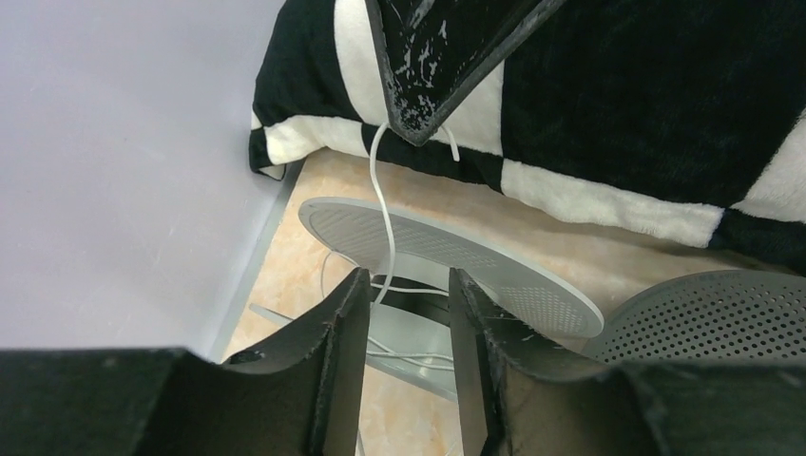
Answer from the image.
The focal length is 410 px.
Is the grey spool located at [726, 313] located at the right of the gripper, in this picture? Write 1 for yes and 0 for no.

1

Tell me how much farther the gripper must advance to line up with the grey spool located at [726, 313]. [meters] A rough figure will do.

Roughly 0.03 meters.

